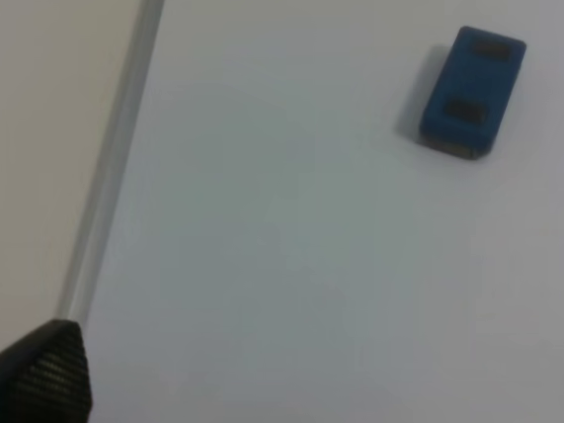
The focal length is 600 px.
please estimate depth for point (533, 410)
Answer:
0.373 m.
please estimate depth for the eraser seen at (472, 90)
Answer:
0.448 m.
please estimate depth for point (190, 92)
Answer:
0.489 m.
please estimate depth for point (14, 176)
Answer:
0.462 m.
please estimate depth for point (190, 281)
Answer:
0.418 m.
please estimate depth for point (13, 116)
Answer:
0.487 m.
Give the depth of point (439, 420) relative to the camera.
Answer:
0.372 m.
